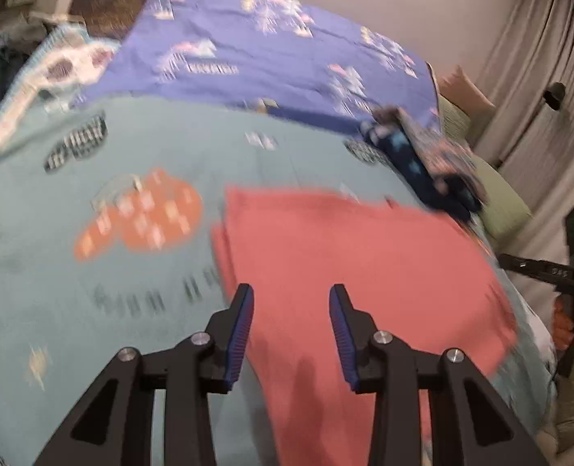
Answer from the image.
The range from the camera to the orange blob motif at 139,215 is 225 mm.
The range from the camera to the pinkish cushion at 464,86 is 984 mm.
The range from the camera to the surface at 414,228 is 304 mm.
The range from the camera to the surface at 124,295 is 163 mm.
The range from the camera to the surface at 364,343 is 76 mm.
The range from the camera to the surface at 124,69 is 551 mm.
